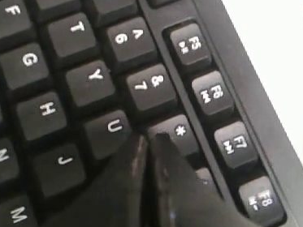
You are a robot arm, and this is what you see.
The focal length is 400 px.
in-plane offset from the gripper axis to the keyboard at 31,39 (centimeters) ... left by 4.1, up by 3.4
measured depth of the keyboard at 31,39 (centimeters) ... 14.4
